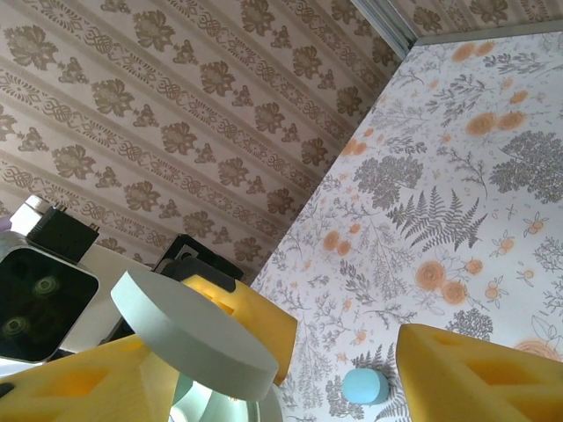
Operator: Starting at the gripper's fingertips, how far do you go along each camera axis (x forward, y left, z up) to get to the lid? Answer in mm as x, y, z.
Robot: (-23, 19, 10)
